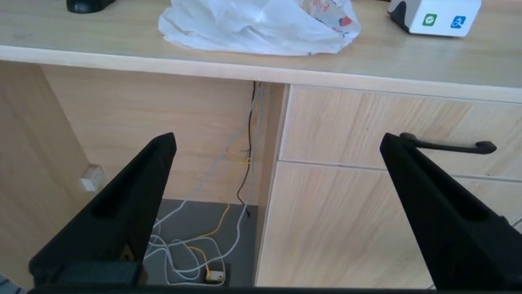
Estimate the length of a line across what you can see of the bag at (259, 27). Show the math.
Actual size ≈ 27.3 cm
Edges: (159, 27), (360, 27)
Apparent size = 360 - 159 = 201 px
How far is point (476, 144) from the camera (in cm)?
38.5
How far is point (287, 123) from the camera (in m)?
0.377
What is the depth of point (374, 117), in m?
0.362
